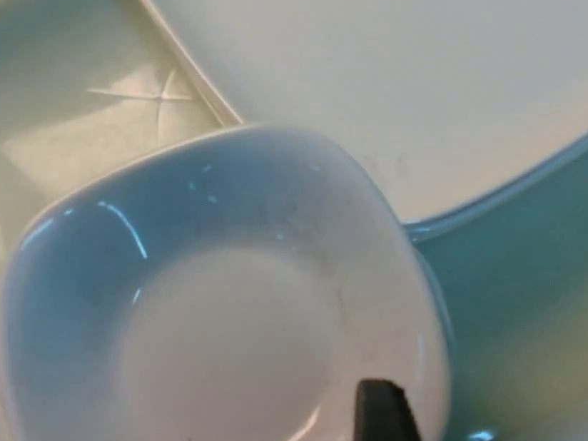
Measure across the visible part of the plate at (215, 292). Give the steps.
Real size ≈ 13.2 cm
Edge pixels: (1, 314), (437, 314)
Apparent size = 437 - 1 = 436 px
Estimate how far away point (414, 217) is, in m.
0.235
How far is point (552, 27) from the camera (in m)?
0.249
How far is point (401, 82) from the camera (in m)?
0.258
